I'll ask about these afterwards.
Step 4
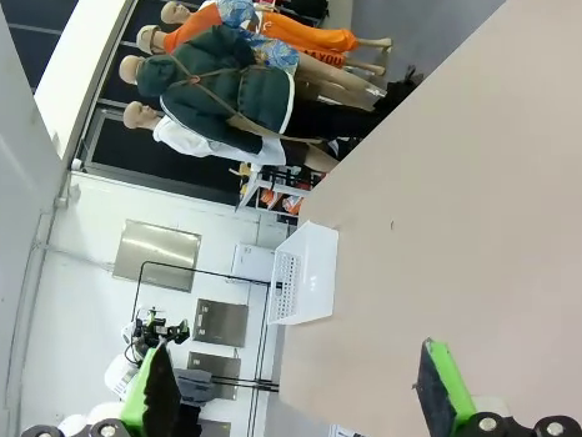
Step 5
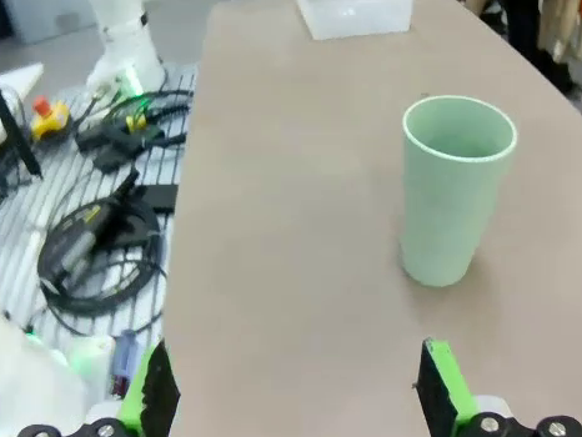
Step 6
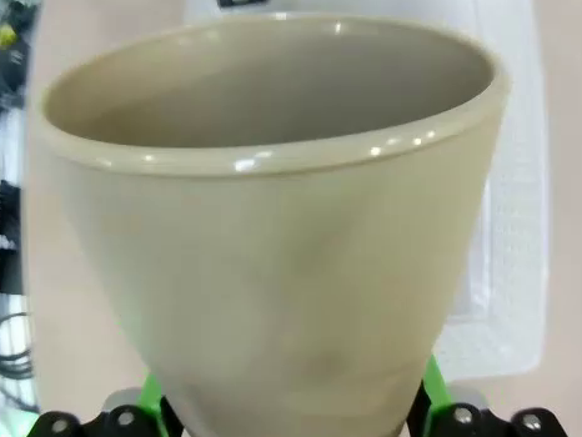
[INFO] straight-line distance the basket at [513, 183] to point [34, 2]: 60 centimetres
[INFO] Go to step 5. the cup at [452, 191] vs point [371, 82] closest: the cup at [452, 191]
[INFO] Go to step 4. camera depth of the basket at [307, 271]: 109 centimetres
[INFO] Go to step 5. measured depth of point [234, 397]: 35 centimetres
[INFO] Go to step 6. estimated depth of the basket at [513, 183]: 31 centimetres
